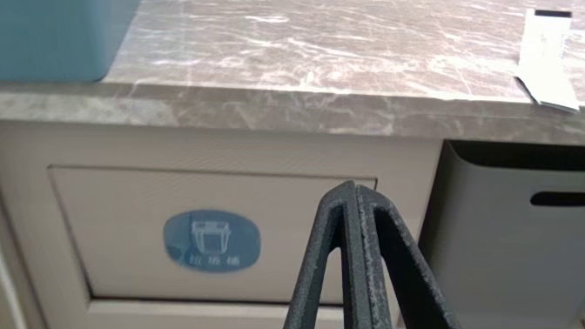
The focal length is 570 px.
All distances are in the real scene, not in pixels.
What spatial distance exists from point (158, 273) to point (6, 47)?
305mm

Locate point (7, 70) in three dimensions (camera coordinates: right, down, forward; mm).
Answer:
(-205, -66, 422)

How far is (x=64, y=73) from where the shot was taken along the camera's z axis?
427mm

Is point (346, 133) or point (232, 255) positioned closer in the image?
point (346, 133)

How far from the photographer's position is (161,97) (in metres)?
0.446

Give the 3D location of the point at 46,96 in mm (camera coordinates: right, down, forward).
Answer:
(-186, -50, 442)

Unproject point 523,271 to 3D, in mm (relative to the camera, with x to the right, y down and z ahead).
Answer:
(291, 135, 703)

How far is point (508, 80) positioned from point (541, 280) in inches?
13.79

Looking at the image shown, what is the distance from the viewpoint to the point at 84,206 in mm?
559

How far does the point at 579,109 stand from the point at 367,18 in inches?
8.94

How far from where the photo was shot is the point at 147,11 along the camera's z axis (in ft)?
1.833

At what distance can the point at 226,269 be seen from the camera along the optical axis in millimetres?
631

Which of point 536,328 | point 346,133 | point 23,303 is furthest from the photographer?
point 536,328

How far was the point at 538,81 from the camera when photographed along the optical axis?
0.480 m

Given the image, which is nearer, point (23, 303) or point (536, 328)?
point (23, 303)

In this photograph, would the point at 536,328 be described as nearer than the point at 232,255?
No

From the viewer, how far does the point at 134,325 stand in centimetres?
66.6

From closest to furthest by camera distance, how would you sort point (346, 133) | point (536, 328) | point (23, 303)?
point (346, 133) < point (23, 303) < point (536, 328)

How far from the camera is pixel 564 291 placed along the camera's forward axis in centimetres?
73.3

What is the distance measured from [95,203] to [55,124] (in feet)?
0.307

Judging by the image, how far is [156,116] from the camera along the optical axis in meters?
0.455

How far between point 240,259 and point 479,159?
29.4 cm

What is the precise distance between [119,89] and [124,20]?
9.0cm
